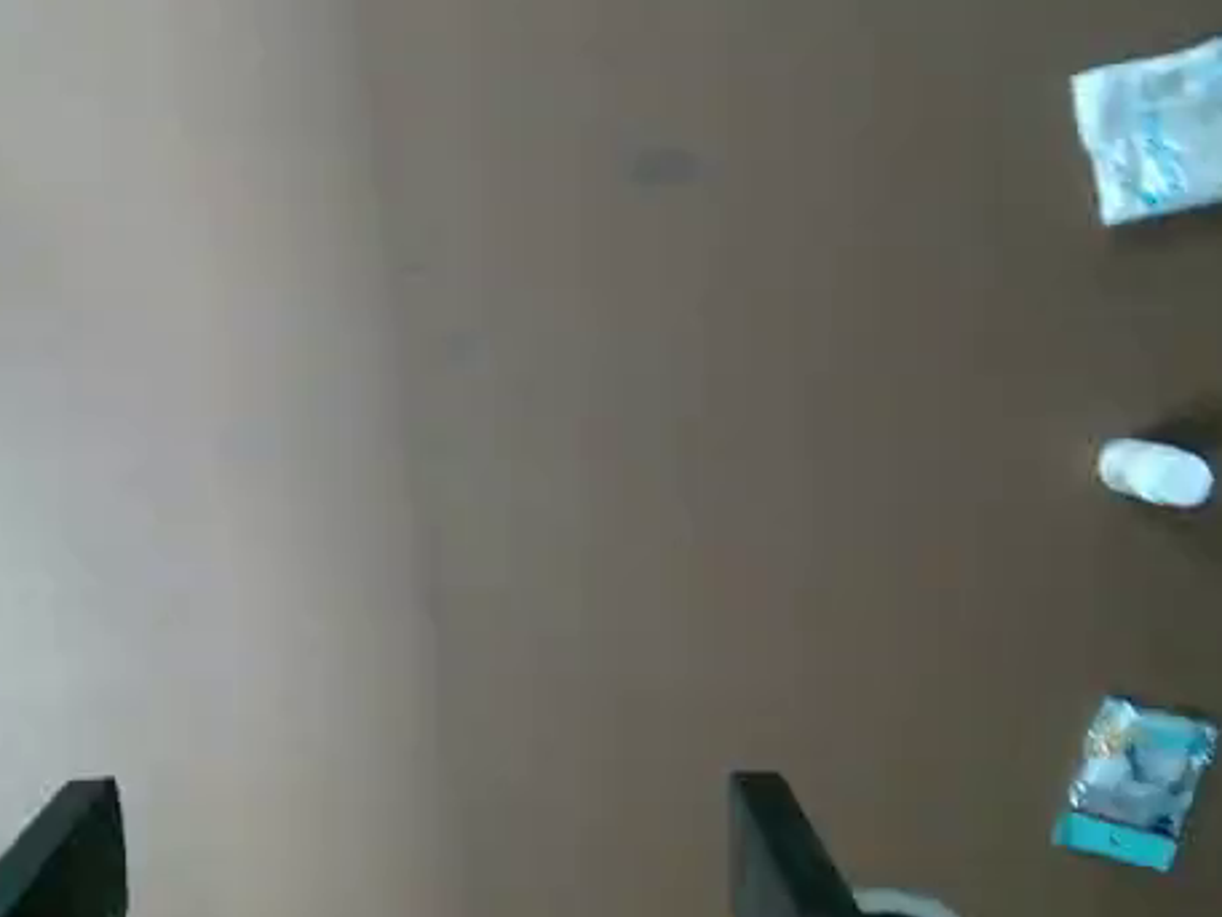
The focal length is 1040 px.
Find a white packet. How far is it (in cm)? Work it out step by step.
Pixel: (1180, 129)
Edge pixels: (1173, 53), (1201, 203)
Span in the image = sqrt((1201 - 1173)^2 + (203 - 53)^2) = 153 px
Physical span ≈ 8.8 cm
Depth = focal length * physical span / span in the image = 1040 * 8.8 / 153 = 59.8 cm
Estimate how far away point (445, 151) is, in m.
0.621
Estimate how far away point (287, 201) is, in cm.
62.7
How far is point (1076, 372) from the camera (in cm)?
62.0
